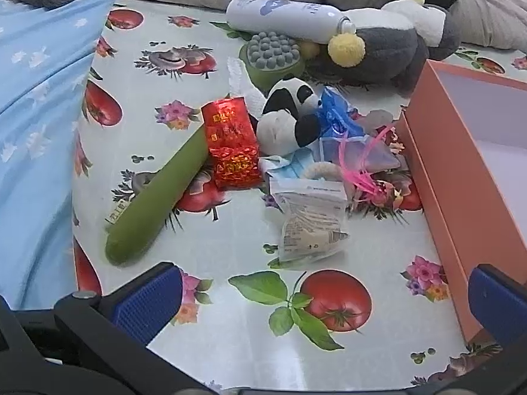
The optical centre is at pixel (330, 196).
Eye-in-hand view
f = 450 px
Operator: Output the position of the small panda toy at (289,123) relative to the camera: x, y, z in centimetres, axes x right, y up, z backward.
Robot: (-4.2, 4.6, -51.2)
